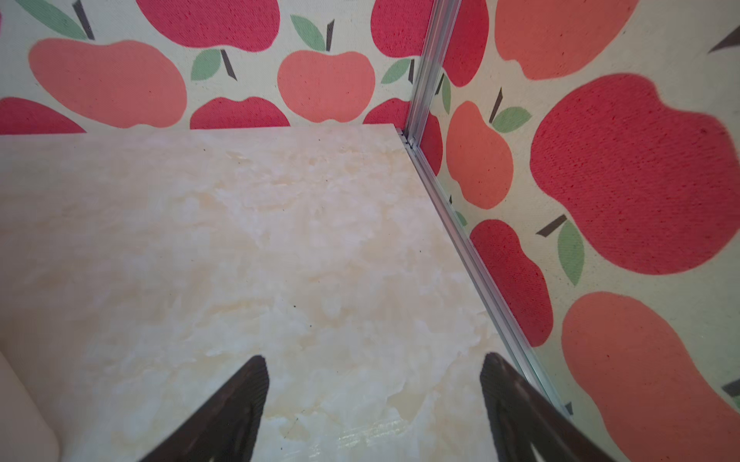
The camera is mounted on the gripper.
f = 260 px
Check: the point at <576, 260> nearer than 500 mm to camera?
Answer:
yes
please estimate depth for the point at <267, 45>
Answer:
435 mm
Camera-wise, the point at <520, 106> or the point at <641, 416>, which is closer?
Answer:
the point at <641, 416>
